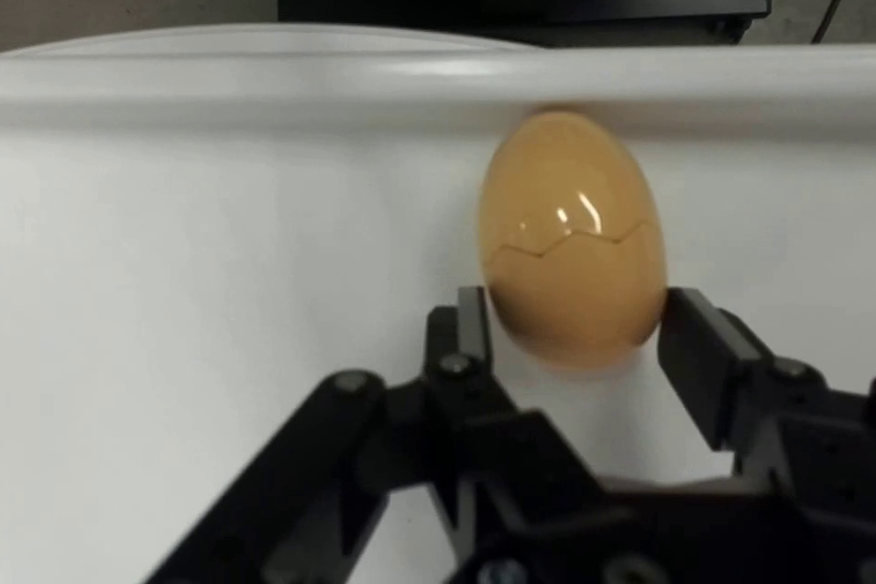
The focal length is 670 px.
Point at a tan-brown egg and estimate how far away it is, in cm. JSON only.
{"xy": [574, 226], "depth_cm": 15.6}
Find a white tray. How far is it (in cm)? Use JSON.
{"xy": [139, 80], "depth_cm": 19.3}
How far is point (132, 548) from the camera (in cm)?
23.3
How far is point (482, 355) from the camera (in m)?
0.13
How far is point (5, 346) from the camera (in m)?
0.23
